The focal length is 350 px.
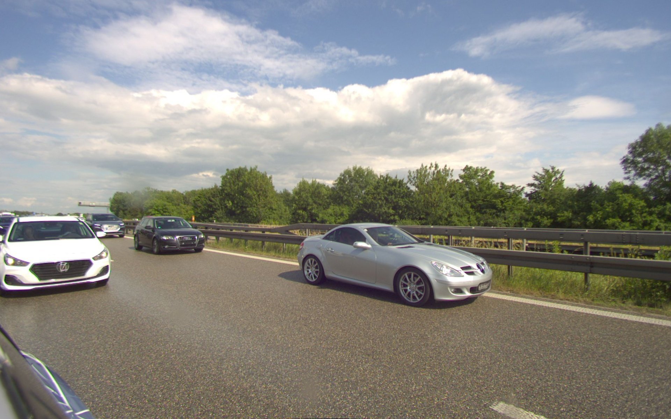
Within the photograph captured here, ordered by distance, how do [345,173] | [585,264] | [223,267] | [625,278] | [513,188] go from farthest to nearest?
[345,173], [513,188], [223,267], [625,278], [585,264]

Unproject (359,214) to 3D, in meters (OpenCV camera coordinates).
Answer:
(3.71, 0.73, 43.69)

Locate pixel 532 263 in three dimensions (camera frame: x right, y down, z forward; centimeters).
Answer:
(390, 104, 671)

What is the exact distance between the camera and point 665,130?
81.6 ft

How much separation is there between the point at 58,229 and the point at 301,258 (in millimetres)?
6175

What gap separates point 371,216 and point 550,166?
71.5 ft

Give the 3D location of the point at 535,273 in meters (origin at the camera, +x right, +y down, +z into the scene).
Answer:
(4.30, 1.34, 7.33)

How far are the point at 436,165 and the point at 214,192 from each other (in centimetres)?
4765

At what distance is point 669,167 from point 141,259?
32739 millimetres

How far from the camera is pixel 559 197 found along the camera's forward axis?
2947cm

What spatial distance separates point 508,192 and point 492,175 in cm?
1388

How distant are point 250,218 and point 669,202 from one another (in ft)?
184

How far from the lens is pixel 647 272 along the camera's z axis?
18.1 ft

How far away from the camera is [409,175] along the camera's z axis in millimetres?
40150

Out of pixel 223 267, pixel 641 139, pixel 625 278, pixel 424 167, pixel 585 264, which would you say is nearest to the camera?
pixel 585 264

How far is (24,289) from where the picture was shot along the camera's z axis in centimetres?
679

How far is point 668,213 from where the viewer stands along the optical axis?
23.5 meters

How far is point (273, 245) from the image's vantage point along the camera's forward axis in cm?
1380

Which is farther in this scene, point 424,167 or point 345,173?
point 345,173

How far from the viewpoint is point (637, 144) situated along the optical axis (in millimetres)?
25986

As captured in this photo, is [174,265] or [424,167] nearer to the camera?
[174,265]

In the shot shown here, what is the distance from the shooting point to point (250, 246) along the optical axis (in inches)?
563

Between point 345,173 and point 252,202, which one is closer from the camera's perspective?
point 345,173
